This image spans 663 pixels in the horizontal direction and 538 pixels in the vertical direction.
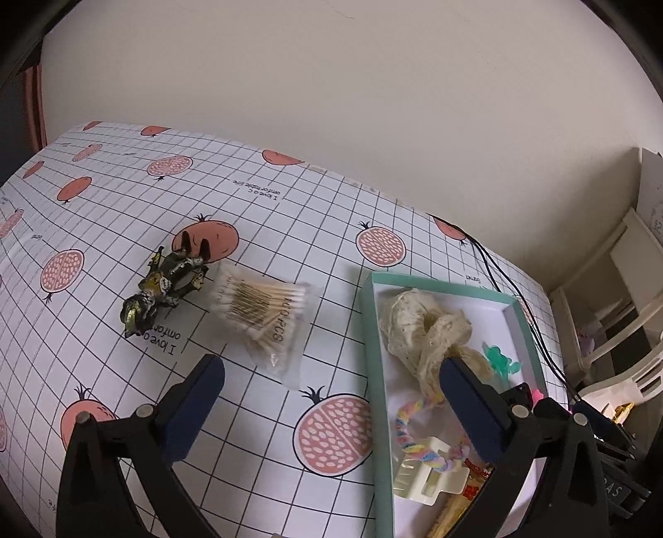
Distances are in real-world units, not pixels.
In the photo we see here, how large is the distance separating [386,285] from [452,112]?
0.291m

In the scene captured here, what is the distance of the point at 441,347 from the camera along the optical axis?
0.181 m

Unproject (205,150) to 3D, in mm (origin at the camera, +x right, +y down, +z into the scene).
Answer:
(-197, -212, 327)

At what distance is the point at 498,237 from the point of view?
16.03 inches

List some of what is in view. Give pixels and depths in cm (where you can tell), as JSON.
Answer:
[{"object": "tray", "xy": [371, 331], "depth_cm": 20.4}, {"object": "toy figurine", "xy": [166, 286], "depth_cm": 16.4}, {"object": "pastel cord", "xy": [402, 429]}]

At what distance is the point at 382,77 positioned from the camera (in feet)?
0.897

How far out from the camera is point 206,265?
21.5cm

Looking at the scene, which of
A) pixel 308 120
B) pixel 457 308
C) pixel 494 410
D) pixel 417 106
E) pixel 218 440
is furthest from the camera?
pixel 308 120

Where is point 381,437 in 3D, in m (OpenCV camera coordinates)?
(0.036, 0.107, 0.153)

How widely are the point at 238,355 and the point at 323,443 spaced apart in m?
0.091

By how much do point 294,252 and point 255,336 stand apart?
113mm

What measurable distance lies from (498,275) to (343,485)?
369mm

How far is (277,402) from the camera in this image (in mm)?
167

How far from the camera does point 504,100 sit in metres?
0.235

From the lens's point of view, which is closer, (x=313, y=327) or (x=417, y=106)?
(x=313, y=327)

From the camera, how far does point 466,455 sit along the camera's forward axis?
141mm

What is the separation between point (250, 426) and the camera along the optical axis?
151mm

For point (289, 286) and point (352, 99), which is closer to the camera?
point (289, 286)
